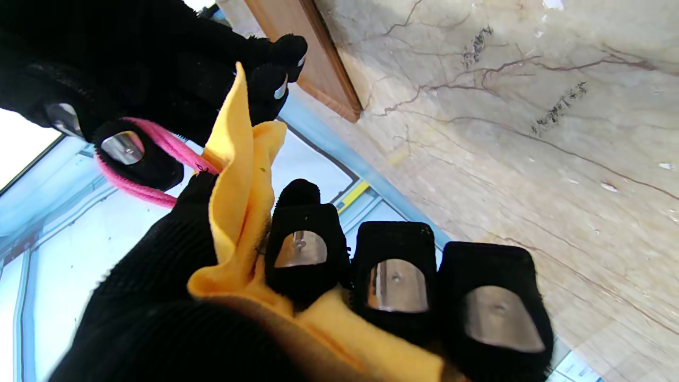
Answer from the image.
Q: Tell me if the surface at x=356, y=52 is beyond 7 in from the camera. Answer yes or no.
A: yes
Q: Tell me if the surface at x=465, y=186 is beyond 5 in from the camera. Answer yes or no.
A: yes
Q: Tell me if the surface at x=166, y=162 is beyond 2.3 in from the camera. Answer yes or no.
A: yes
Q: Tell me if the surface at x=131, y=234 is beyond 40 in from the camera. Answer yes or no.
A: no
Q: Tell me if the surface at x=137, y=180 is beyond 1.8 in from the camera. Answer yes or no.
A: yes
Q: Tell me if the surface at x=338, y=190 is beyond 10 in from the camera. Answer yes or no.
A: yes
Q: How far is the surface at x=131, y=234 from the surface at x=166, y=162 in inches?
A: Around 26.9 in, point to point.
